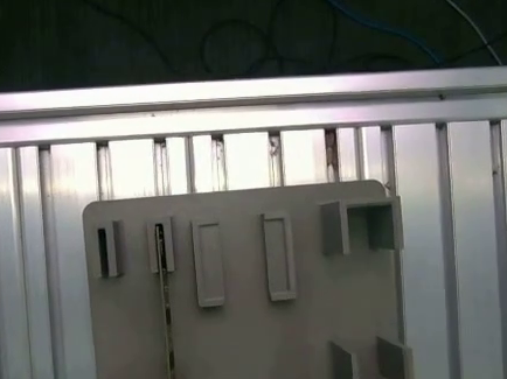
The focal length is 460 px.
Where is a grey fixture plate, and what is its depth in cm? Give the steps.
Location: (270, 302)
Edge pixels: (96, 358), (400, 335)
Size in pixels = sqrt((400 - 96)**2 + (358 - 335)**2) = 305 px
True size ~ 20.8 cm
Distance from the camera = focal length * true size / size in pixels = 460 * 20.8 / 305 = 31.4 cm
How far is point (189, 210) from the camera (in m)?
0.309
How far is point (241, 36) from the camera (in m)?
1.138
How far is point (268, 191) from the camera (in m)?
0.312
